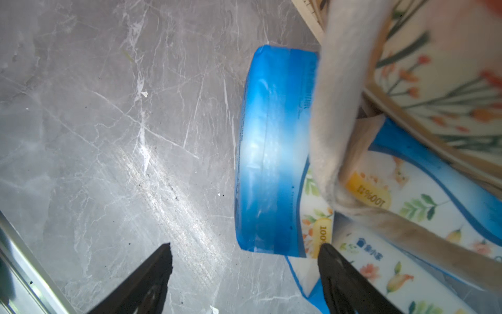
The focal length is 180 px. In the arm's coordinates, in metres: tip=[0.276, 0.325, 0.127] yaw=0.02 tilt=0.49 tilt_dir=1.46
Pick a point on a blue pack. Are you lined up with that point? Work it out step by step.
Blue pack: pixel (271, 152)
Going straight down, the gripper lands at: (245, 237)
Gap right in the image ≈ 0.017 m
Gap up in the image ≈ 0.053 m
Image right, in the arm's axes = (cos(yaw), sin(yaw)) = (cos(0.02), sin(0.02)) = (1.000, 0.020)
Image up, in the arm's axes = (-sin(yaw), cos(yaw)) = (-0.020, 1.000)
Move = gap right * image right + gap up * image up = 0.017 * (1.000, 0.020) + 0.053 * (-0.020, 1.000) = (0.016, 0.053) m
New position = tip + move = (0.276, 0.325) + (0.016, 0.053) = (0.292, 0.378) m
Distance to move = sqrt(0.016^2 + 0.053^2) = 0.055 m
Lined up (within 0.02 m)? 0.055 >= 0.02, so no
